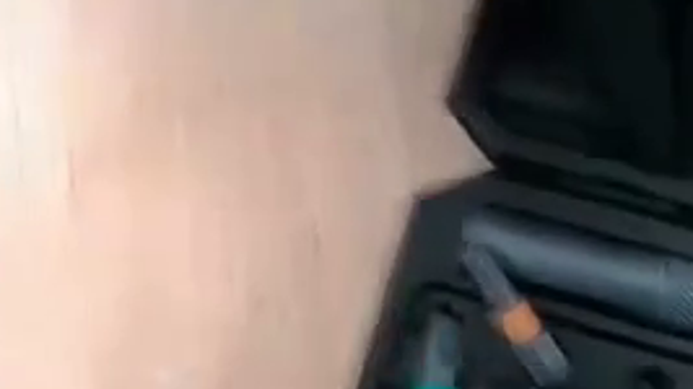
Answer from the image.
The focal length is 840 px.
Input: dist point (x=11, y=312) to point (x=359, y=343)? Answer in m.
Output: Around 0.072 m.
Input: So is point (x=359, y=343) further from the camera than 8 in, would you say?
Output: No
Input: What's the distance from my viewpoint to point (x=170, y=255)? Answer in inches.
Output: Depth: 6.8 in.
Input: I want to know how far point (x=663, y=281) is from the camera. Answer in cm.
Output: 13.1 cm from the camera.
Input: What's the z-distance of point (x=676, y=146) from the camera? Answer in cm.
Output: Around 12.8 cm.
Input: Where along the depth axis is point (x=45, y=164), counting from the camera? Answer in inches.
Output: About 7.2 in from the camera.
